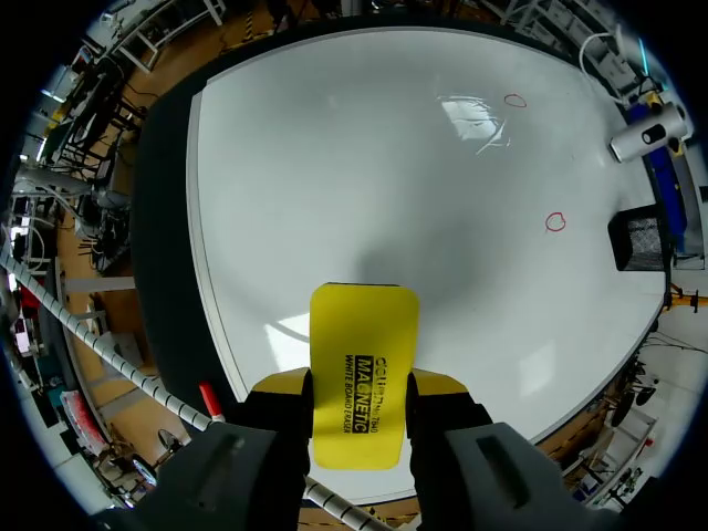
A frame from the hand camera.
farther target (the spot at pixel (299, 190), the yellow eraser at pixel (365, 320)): the spot at pixel (299, 190)
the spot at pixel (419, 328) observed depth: 18.0 centimetres
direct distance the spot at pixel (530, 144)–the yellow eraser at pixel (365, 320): 25.8 centimetres
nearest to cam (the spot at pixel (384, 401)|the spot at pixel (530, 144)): the spot at pixel (384, 401)
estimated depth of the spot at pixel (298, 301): 18.2 centimetres
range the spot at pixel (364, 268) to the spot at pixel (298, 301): 6.0 centimetres
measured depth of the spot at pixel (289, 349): 18.3 centimetres
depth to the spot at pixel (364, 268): 18.1 centimetres
